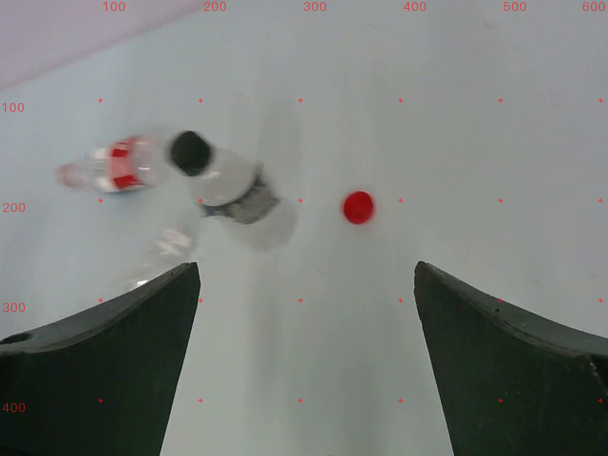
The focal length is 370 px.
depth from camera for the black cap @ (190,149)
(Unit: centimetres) 26.2 cm
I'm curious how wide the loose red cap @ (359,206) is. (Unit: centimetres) 3.4 cm
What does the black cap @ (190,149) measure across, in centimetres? 3.2 cm
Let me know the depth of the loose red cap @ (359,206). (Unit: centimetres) 36.1 cm
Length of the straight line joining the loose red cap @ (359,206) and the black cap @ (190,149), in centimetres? 16.9 cm
